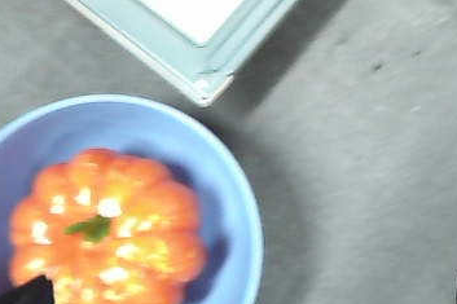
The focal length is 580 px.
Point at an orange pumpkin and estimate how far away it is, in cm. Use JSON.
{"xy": [105, 225], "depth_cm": 24.0}
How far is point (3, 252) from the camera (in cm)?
27.7
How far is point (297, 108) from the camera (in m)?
0.314
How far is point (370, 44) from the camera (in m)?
0.323
